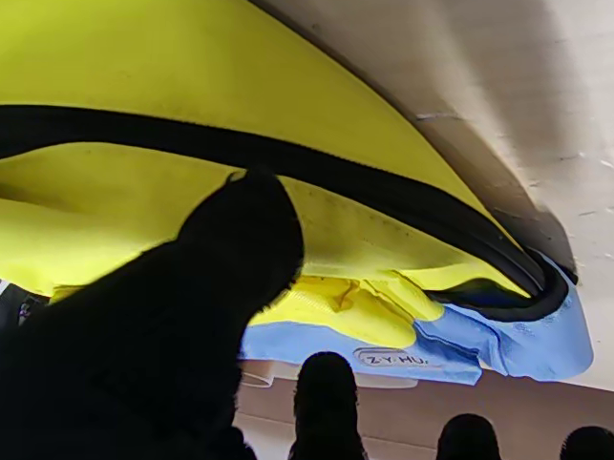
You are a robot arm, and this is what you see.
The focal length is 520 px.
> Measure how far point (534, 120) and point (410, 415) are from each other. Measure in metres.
0.549 m
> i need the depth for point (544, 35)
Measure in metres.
0.128 m
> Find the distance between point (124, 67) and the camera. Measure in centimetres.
13.2 cm
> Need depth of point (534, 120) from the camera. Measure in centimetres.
15.9 cm
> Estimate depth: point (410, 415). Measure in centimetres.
63.6 cm
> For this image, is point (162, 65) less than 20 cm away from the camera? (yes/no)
Yes
